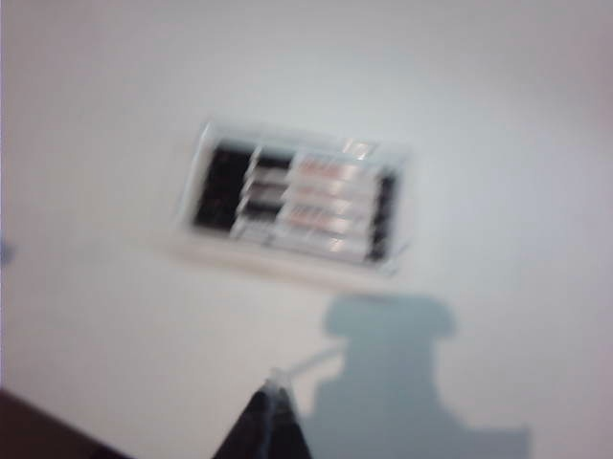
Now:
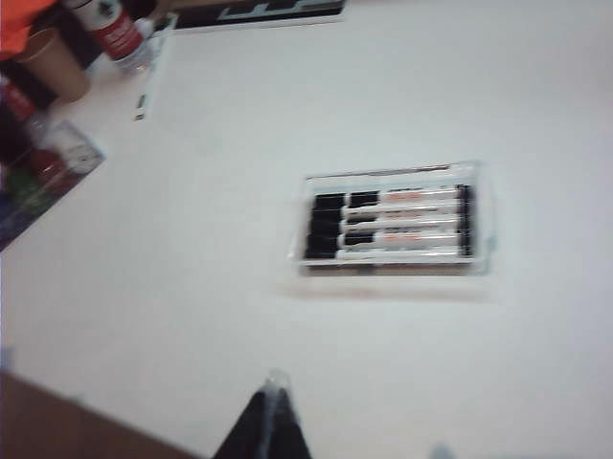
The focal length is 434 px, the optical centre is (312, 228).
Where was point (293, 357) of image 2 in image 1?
[168, 337]
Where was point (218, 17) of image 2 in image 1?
out of view
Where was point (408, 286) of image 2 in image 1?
[306, 275]
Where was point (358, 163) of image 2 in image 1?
[276, 109]
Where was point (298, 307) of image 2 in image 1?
[180, 279]
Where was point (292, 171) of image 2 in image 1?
[195, 99]
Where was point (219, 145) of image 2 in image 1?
[103, 36]
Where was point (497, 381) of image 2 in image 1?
[374, 392]
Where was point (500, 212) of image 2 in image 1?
[417, 208]
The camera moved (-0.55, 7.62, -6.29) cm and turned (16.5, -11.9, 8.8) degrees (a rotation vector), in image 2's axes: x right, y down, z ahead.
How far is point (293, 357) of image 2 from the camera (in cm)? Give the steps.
In image 1: (168, 337)
Lens distortion: small
With the camera's turn undone = (168, 337) rotated by (-16.5, 11.9, -8.8) degrees = (281, 492)
Parallax in y = 492 - 357 = 135 px
Pixels from centre = 492 - 228 = 264 px
Depth = (focal length * move down - pixels from centre * move ahead) / parallax = (434 * 7.62 - 264 * (-6.29)) / 135 = (3307.08 - (-1660.56)) / 135 = 4967.64 / 135 = 36.8 cm
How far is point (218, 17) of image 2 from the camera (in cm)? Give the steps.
In image 1: out of view, so can't triangulate
Estimated depth ~ 72.7 cm
